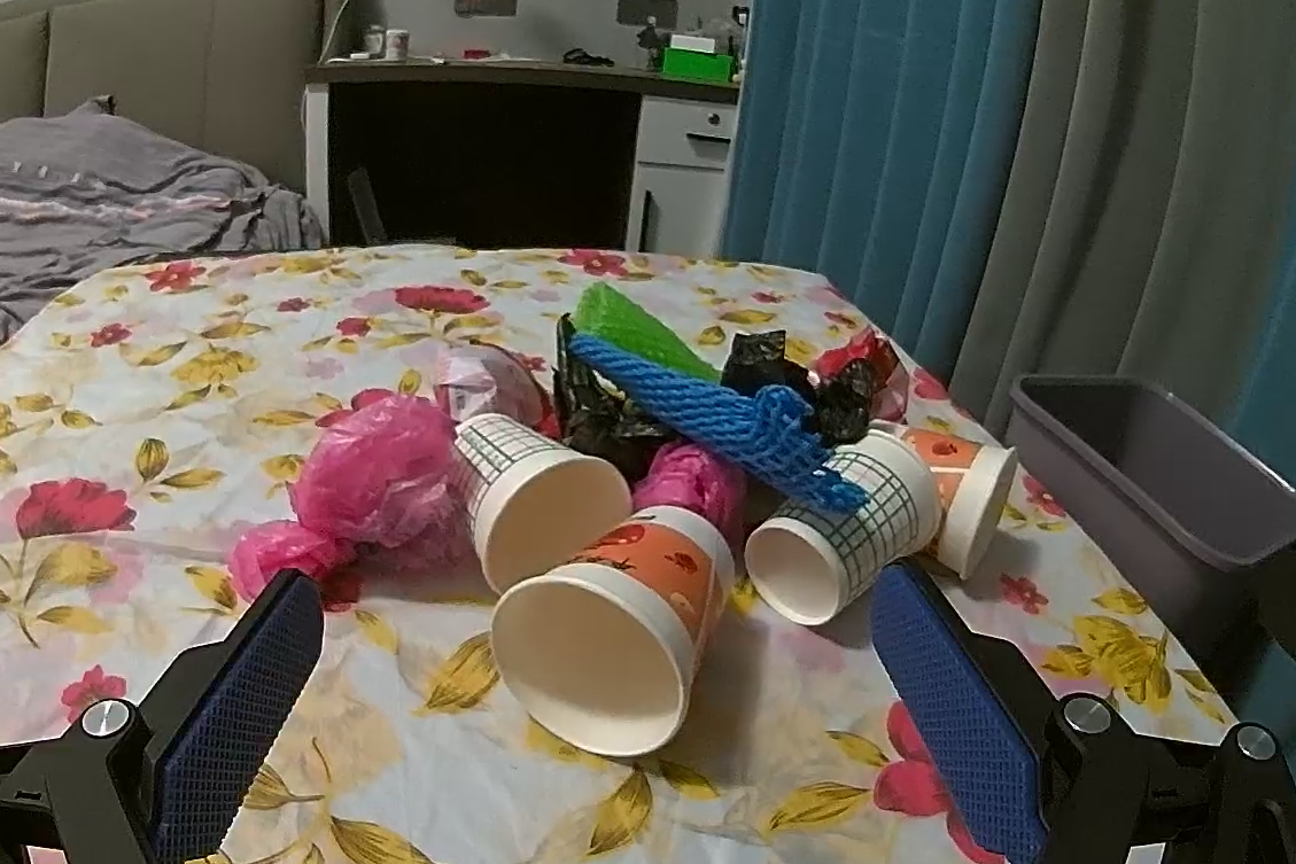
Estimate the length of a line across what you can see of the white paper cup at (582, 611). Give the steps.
Real span ≈ 6.2 cm
Edges: (514, 587), (701, 653)
Span in the image = √((701 - 514)² + (653 - 587)²) = 198 px
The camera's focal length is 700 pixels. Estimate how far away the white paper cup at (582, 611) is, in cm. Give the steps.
Depth = focal length × real span / span in the image = 700 × 6.2 / 198 = 21.9 cm
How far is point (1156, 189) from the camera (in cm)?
45.5
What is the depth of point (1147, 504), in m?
0.306
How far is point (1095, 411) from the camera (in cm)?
48.1
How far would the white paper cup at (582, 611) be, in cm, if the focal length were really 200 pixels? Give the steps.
Depth = focal length × real span / span in the image = 200 × 6.2 / 198 = 6.3 cm
